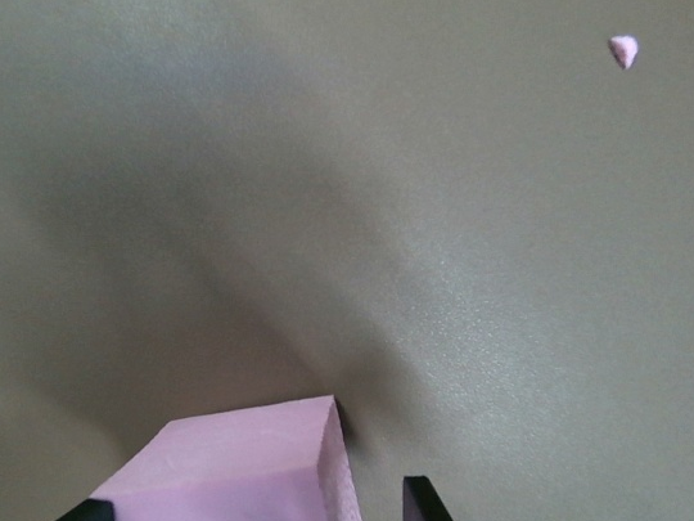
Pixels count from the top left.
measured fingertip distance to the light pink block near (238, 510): 4 cm.
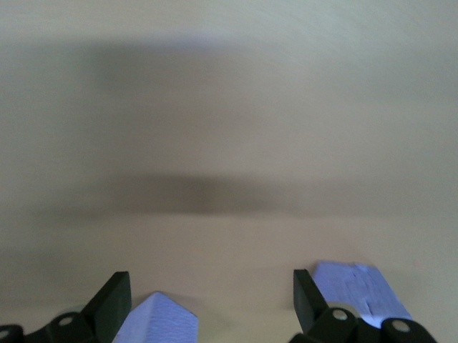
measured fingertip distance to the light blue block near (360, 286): 17 cm.
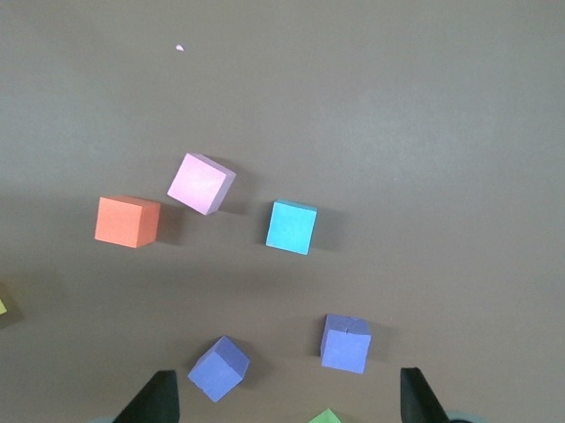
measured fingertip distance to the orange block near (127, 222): 43 cm.
